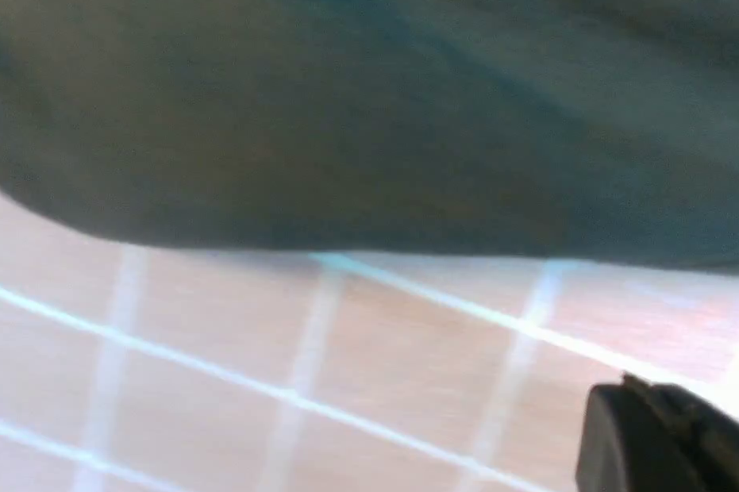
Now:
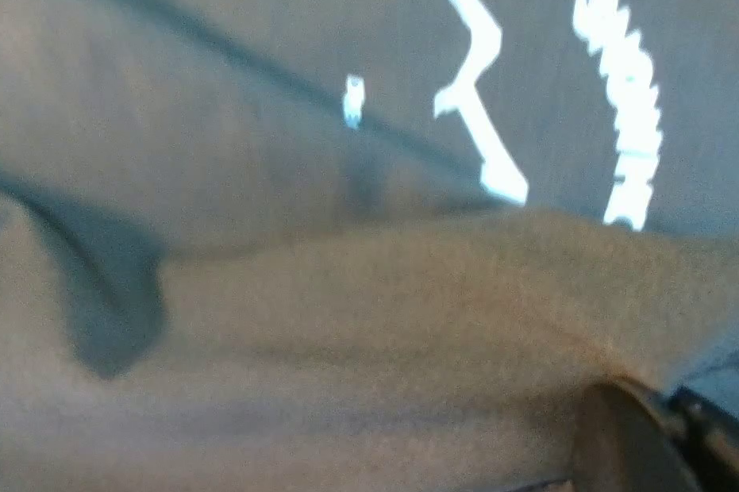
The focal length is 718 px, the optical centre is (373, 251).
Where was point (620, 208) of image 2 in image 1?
out of view
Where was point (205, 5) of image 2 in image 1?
out of view
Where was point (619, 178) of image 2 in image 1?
out of view
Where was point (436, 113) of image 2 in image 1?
out of view
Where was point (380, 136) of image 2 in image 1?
out of view
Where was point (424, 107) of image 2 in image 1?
out of view
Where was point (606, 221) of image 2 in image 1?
out of view
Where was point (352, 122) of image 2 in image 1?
out of view
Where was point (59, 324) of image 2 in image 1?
out of view
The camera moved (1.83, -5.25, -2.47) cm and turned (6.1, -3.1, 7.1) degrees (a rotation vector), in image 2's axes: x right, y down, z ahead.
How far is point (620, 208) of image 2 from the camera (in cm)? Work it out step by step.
Match in image 1: out of view, so can't triangulate
Depth by eye ≈ 12.7 cm
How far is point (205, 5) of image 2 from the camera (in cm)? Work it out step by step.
Match in image 1: out of view, so can't triangulate
Depth by eye ≈ 12.9 cm
